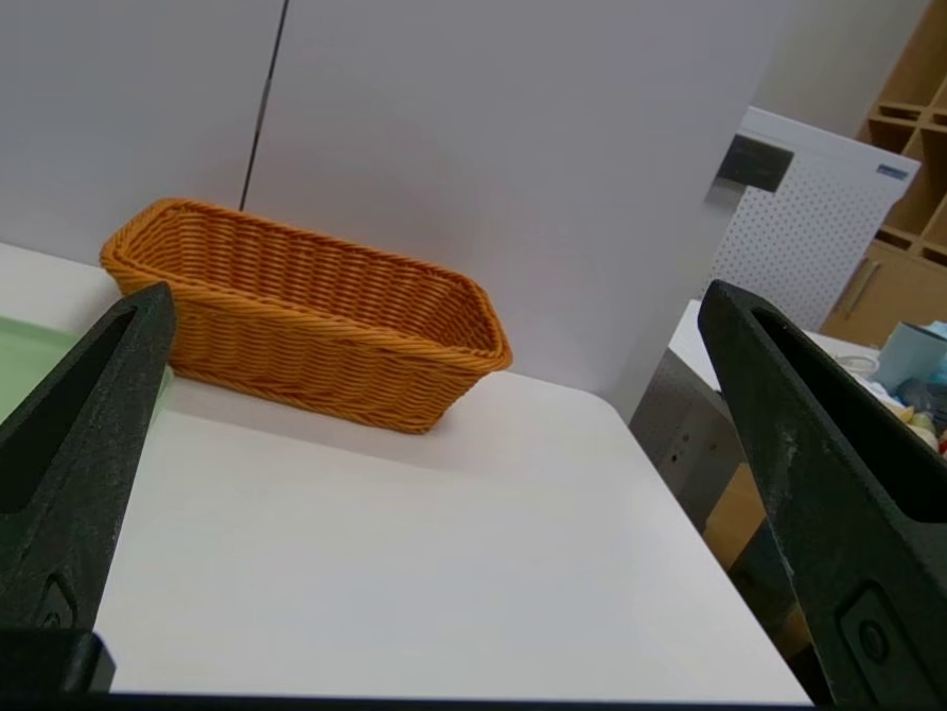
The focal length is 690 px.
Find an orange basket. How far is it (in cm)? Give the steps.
Location: (334, 327)
Endpoints: (102, 264), (494, 370)
Size in the image = sqrt((494 - 102)^2 + (370 - 264)^2) = 406 px
Actual size: about 26.4 cm
Distance = focal length * actual size / size in the image = 690 * 26.4 / 406 = 44.9 cm
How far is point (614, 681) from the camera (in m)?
0.356
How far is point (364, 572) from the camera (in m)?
0.378
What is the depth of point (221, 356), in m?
0.490
